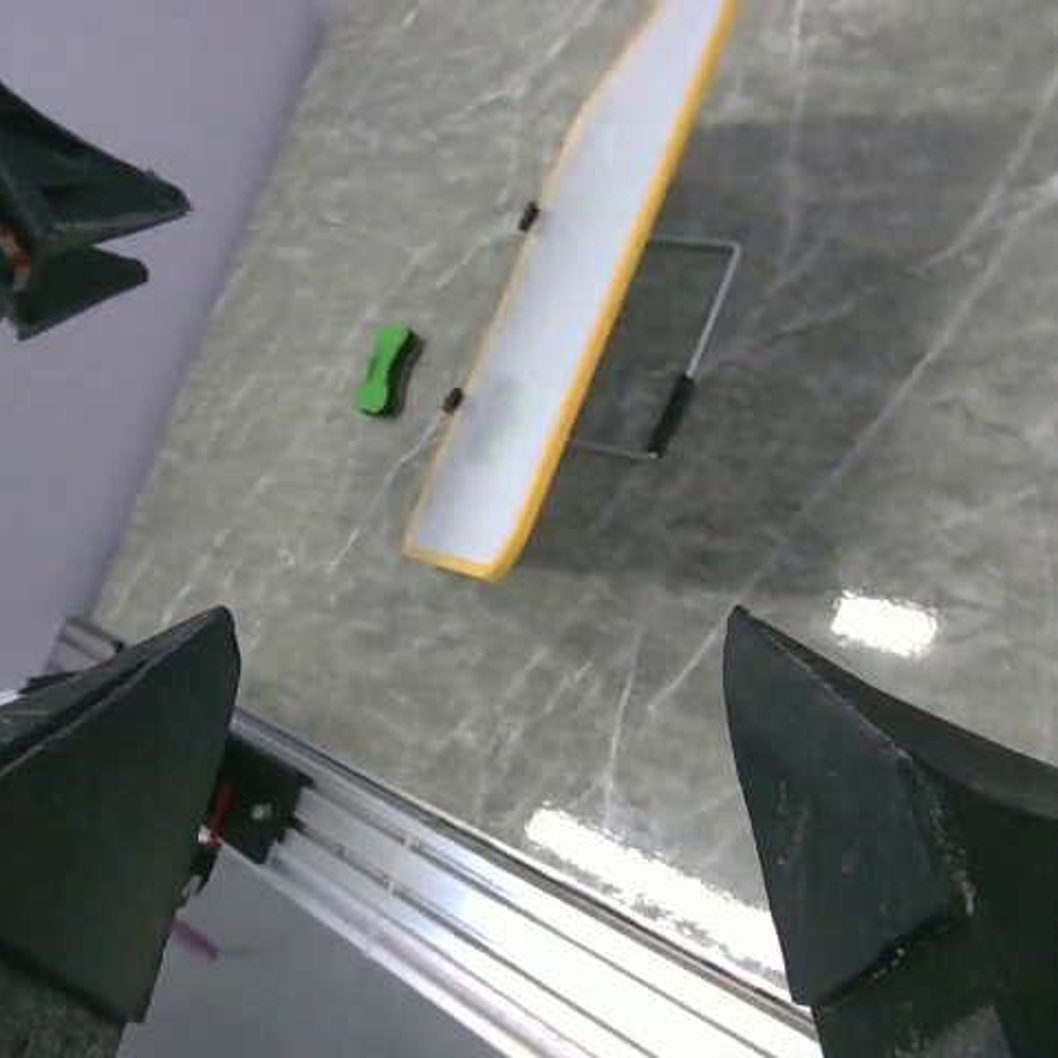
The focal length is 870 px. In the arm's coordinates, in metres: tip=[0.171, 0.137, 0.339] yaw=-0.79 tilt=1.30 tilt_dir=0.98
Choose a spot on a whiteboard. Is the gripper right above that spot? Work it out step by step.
Whiteboard: at (589, 287)
Where the gripper would land: (910, 768)
Error right in the image ≈ -0.065 m
Error up in the image ≈ 0.192 m
Image right, in the arm's axes = (cos(yaw), sin(yaw)) = (cos(-0.79), sin(-0.79)) = (0.704, -0.710)
Image up, in the arm's axes = (-sin(yaw), cos(yaw)) = (0.710, 0.704)
Move = error right × image right + error up × image up = -0.065 × (0.704, -0.710) + 0.192 × (0.710, 0.704) = (0.091, 0.181) m
Target = tip + move = (0.171, 0.137) + (0.091, 0.181) = (0.262, 0.318) m
Distance to move = √(0.091² + 0.181²) = 0.203 m
Lined up (within 0.02 m)? 0.203 ≥ 0.02, so no
